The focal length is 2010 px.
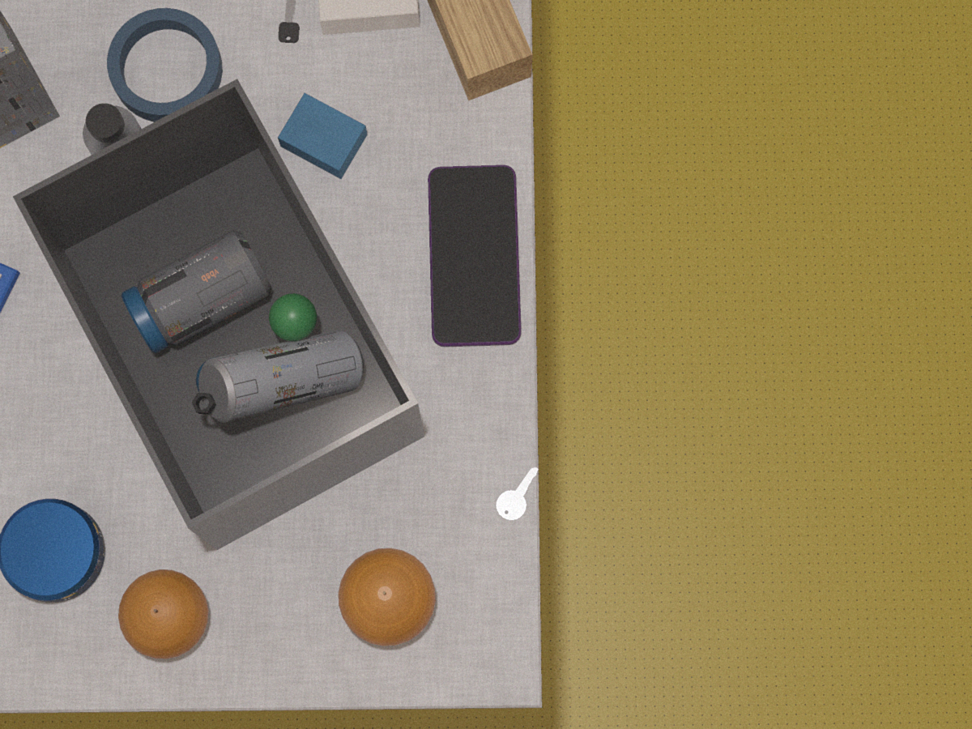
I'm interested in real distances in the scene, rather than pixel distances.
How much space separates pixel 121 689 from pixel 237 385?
28.4 cm

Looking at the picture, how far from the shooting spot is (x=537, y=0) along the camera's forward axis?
8.717 ft

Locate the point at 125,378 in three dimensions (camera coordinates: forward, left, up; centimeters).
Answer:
(165.4, 29.6, -1.2)

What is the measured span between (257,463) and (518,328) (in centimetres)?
25.1

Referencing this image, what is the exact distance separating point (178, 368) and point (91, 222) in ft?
0.48

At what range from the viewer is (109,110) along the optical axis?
166.4 centimetres

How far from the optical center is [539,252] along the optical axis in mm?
2593

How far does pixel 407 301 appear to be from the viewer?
5.722 feet

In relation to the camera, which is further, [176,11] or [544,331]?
[544,331]

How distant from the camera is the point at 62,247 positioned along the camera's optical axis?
68.51 inches

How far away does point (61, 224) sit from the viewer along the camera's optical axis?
1.69m

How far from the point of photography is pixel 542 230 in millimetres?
2598

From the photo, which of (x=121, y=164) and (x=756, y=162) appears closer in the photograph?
(x=121, y=164)

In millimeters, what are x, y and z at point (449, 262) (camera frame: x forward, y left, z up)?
(1742, 32, 88)

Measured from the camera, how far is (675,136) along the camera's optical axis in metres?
2.62

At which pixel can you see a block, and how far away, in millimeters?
[322, 135], 1743 millimeters

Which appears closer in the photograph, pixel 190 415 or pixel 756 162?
pixel 190 415

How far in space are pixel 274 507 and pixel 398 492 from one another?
11.5 cm
